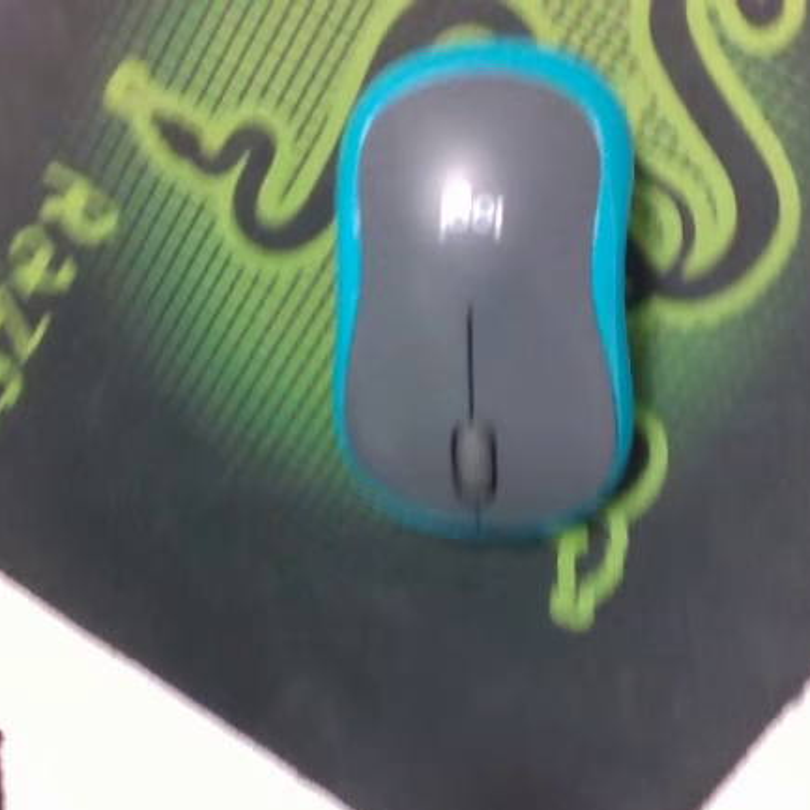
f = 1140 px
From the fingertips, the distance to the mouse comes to 11 centimeters.
